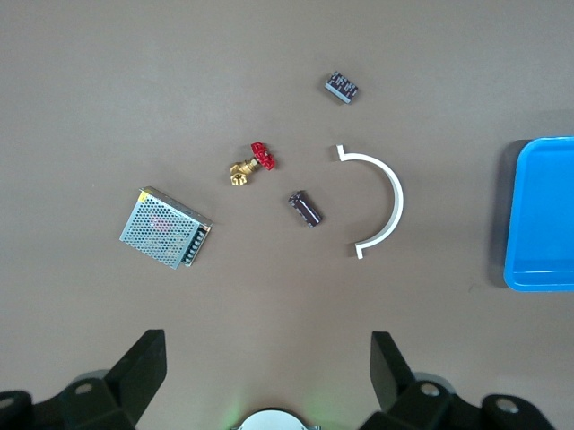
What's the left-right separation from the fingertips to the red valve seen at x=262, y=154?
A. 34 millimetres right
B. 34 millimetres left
B. 34 millimetres left
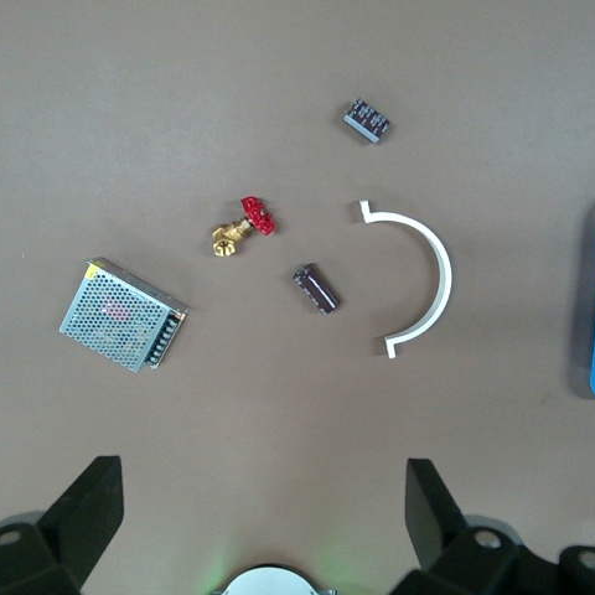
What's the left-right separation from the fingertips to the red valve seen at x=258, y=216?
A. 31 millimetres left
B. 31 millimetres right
A. 31 millimetres left
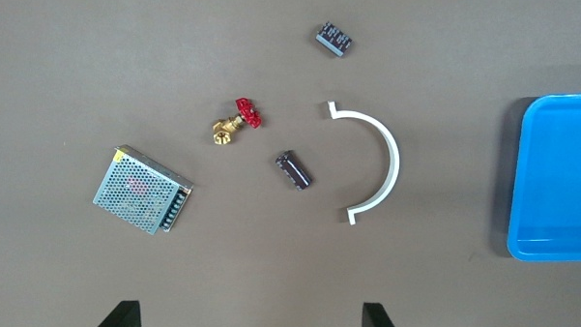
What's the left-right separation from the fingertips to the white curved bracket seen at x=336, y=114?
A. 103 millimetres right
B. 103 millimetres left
A. 103 millimetres right
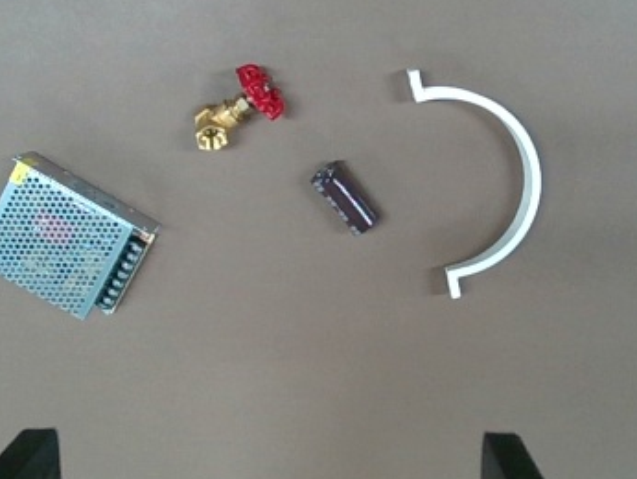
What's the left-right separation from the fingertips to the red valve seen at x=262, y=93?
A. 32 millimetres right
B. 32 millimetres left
B. 32 millimetres left
